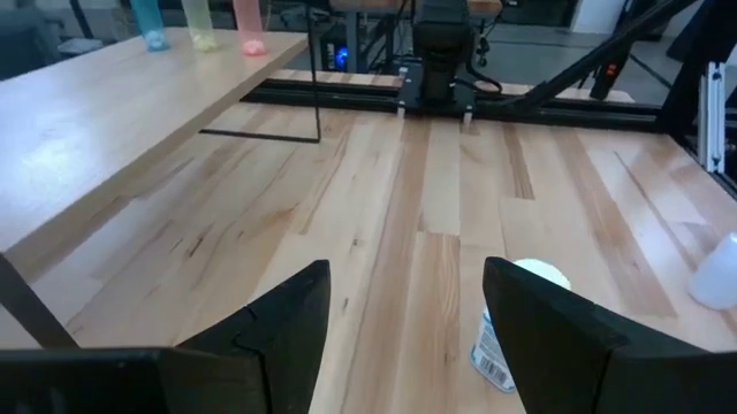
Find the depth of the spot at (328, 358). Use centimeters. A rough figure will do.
Its depth is about 27cm.
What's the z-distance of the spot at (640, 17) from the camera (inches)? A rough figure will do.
About 20in from the camera.
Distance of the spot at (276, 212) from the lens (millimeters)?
Depth: 410mm.
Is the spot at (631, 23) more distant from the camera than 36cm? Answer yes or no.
Yes.
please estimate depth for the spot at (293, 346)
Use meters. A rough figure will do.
Around 0.07m.
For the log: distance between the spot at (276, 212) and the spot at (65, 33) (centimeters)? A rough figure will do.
That's roughly 428cm.
